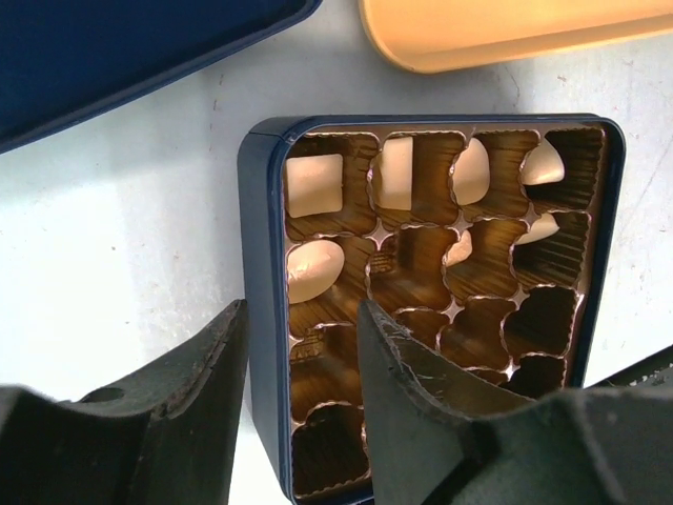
In the picture, if the dark blue lid at column 19, row 63 slid a little to the left, would the sideways gap between the dark blue lid at column 19, row 63 and the brown gridded insert at column 417, row 264 widen?
1. yes 2. no
1
If objects are stored in an array ordered by image column, with index 0 at the left, which gets the last index: the dark blue lid at column 19, row 63 or the brown gridded insert at column 417, row 264?
1. the dark blue lid 2. the brown gridded insert
2
Reading the image line by line, starting at the top like a page of text, which of the dark blue lid at column 19, row 63 or the brown gridded insert at column 417, row 264 comes later?
1. the dark blue lid 2. the brown gridded insert
2
In top-left-origin pixel coordinates, would checking whether the y of the brown gridded insert at column 417, row 264 exceeds the y of the dark blue lid at column 19, row 63 return true?
1. no 2. yes
2
